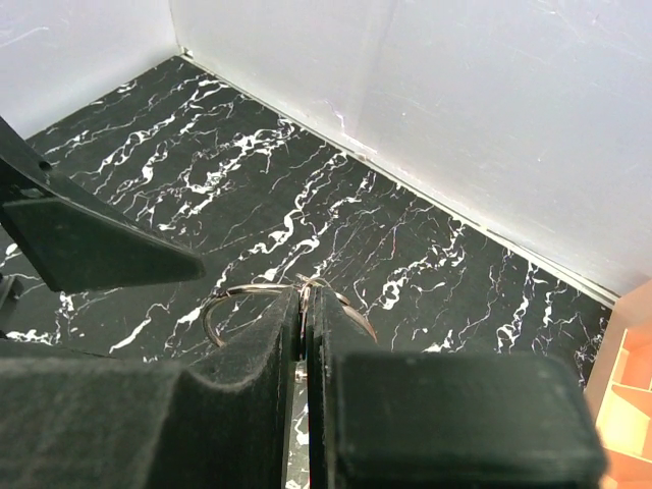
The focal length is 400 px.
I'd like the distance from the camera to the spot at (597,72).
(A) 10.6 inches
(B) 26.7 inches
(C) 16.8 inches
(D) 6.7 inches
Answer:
C
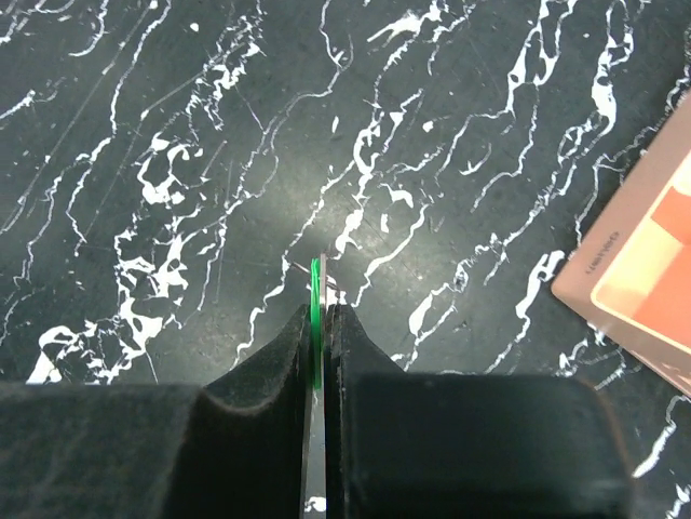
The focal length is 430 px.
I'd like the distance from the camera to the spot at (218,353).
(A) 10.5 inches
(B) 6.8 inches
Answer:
A
